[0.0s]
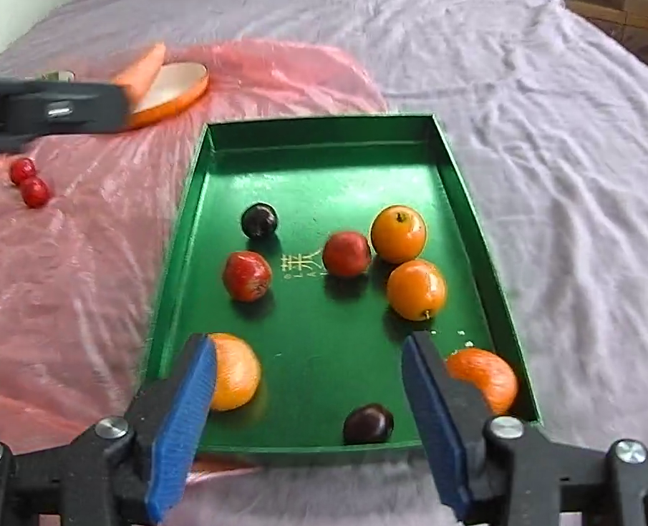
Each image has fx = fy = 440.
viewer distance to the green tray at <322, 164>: 39.8 centimetres.
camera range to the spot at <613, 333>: 25.1 centimetres.
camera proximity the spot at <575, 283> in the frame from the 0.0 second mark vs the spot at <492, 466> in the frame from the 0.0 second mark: The spot at <492, 466> in the frame from the 0.0 second mark.
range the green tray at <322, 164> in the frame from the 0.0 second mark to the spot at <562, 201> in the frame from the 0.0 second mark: 21.9 centimetres.
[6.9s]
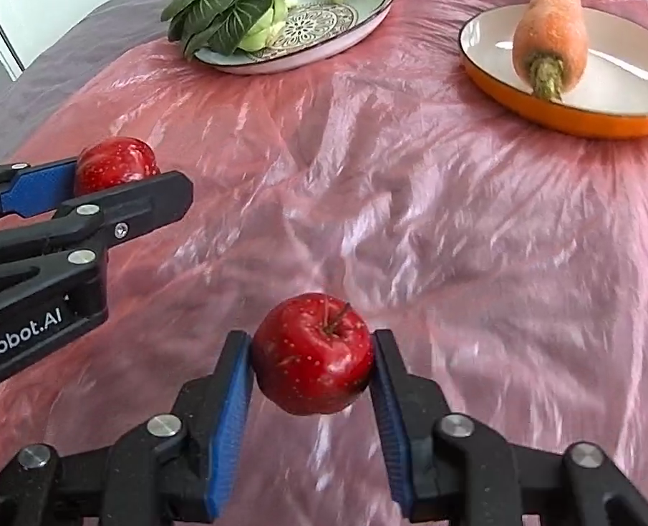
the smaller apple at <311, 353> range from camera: 10.0 centimetres.
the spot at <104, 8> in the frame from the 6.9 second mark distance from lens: 51.0 centimetres.
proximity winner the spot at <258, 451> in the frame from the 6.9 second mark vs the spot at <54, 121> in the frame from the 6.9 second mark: The spot at <258, 451> in the frame from the 6.9 second mark.
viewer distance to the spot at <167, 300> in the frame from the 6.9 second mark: 19.6 centimetres.
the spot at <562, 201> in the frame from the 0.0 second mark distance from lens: 33.7 centimetres.
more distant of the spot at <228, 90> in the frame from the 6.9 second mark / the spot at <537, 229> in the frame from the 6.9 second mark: The spot at <228, 90> in the frame from the 6.9 second mark.
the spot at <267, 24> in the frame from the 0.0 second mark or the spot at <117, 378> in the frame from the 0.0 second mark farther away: The spot at <267, 24> in the frame from the 0.0 second mark.
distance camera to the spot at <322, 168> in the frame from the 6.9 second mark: 22.6 centimetres.
